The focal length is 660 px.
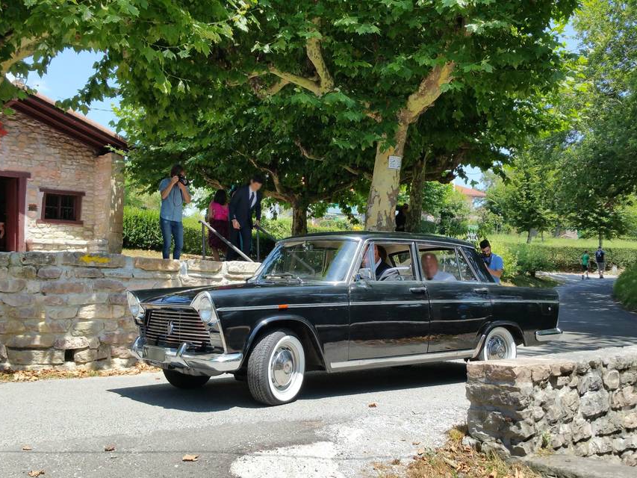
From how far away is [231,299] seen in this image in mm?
5807

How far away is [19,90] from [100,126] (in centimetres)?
785

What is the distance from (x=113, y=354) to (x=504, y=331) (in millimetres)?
4912

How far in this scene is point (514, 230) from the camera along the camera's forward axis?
186 ft

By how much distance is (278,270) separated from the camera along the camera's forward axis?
7113 mm

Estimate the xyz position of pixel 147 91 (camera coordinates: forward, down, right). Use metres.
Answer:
(10.11, -2.26, -2.62)

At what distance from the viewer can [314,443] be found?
4.84 meters

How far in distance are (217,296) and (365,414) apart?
1.66m

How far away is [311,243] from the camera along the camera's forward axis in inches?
280

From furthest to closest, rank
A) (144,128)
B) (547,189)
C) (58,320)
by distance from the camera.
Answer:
1. (547,189)
2. (144,128)
3. (58,320)

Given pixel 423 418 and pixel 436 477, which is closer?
pixel 436 477

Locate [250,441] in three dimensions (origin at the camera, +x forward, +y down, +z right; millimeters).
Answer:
(4825, 1479, -496)

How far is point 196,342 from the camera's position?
5.92 metres

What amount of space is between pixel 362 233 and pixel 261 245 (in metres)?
18.4

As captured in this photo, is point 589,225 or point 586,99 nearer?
point 586,99

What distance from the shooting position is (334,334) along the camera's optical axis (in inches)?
251

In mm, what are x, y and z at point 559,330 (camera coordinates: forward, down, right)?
(8546, 1168, 3079)

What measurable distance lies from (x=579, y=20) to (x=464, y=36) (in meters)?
18.7

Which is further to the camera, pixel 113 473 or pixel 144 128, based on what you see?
pixel 144 128

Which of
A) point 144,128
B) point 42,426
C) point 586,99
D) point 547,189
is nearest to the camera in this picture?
point 42,426

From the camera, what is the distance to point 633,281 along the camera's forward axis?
79.6ft

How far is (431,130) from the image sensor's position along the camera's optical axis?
14941 mm

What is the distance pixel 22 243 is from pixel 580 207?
1972 centimetres
